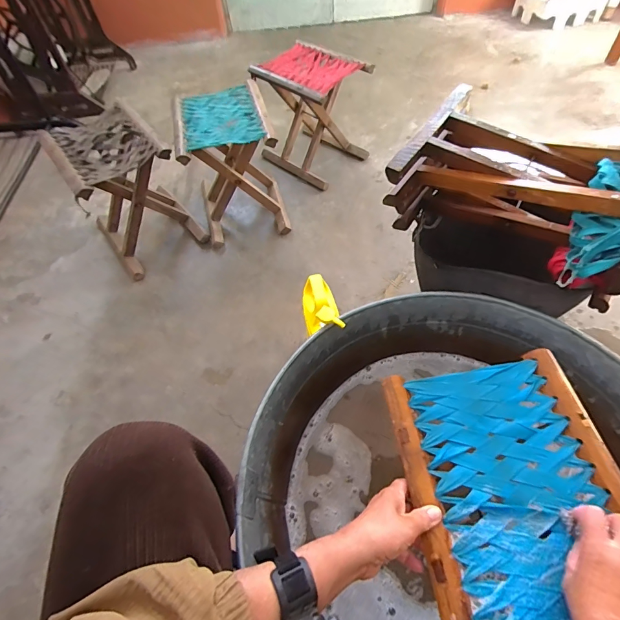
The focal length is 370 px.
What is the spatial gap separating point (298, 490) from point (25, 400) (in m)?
0.673

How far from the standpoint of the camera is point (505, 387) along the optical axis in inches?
19.82

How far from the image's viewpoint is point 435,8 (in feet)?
6.557

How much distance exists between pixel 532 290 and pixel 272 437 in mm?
512

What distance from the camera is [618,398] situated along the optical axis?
616 mm

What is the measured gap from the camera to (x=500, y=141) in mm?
664

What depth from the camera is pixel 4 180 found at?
3.487 ft

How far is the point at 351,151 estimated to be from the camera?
51.39 inches

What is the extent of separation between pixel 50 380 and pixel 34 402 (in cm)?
5.5

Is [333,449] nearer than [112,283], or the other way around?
[333,449]

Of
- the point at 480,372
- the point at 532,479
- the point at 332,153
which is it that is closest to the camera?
the point at 532,479

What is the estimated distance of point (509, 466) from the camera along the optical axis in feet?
1.506

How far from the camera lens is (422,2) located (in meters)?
1.979

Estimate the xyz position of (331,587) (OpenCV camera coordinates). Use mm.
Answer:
(19, 253, 346)

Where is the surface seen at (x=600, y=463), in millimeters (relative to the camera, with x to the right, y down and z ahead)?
(344, 182, 443)

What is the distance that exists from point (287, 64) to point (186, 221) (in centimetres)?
56.1

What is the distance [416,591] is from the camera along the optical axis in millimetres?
569

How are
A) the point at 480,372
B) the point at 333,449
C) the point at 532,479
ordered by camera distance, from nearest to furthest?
the point at 532,479
the point at 480,372
the point at 333,449

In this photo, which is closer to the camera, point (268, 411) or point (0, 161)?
point (268, 411)

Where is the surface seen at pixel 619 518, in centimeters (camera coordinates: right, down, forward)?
(31.7, 21.3, 38.3)

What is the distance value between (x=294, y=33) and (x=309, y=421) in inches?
79.81

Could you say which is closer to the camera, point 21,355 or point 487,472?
point 487,472

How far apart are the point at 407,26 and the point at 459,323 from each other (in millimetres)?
1904
